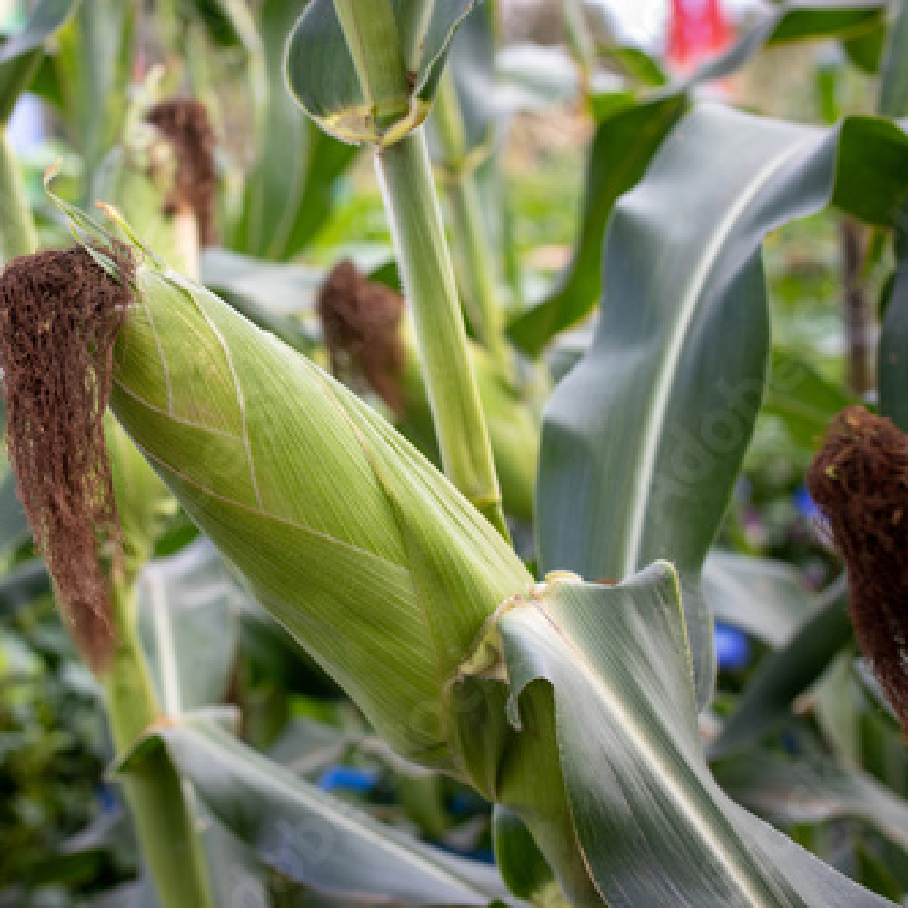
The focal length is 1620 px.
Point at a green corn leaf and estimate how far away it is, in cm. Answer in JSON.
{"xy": [691, 342], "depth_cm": 66.8}
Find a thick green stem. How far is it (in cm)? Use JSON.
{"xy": [440, 323], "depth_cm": 56.5}
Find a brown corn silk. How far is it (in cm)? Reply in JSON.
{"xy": [66, 421], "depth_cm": 51.7}
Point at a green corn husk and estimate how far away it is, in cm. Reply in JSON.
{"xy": [312, 505], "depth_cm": 51.8}
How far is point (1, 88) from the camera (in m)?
0.683
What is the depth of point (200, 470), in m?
0.514
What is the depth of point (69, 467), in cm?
52.5
